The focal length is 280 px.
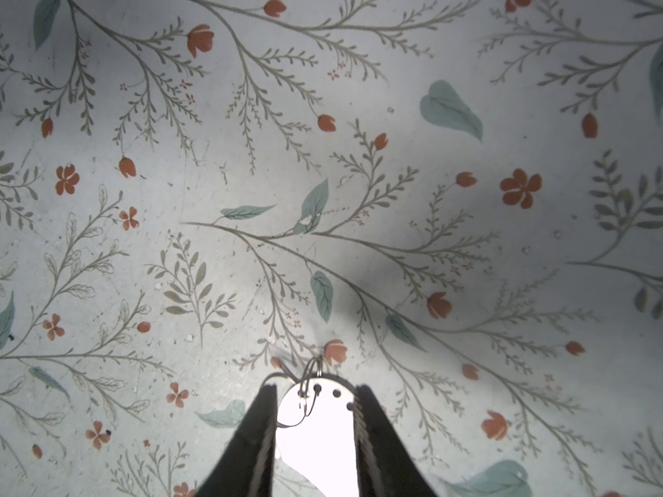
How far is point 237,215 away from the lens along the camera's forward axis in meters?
0.141

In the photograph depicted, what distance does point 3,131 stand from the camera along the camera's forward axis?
15.2 centimetres

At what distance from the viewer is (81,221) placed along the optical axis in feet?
0.489

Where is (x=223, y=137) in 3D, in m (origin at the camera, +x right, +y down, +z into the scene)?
(-0.057, -0.054, 0.141)

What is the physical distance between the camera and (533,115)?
0.128 meters

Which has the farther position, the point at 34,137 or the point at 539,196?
the point at 34,137

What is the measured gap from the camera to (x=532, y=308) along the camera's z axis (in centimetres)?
13.0

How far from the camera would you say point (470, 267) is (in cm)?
13.2

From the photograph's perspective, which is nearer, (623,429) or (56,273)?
(623,429)

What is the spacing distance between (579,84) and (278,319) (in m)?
0.169

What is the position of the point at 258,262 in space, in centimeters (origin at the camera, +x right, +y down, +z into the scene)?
(-3.8, 0.7, 14.1)

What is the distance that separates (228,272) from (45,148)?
0.130m

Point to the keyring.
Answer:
[320, 430]

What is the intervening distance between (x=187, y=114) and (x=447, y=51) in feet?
0.432

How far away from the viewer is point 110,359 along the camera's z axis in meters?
0.149

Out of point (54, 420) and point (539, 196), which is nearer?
point (539, 196)

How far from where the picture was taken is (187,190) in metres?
0.143

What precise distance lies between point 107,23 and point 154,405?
199 millimetres
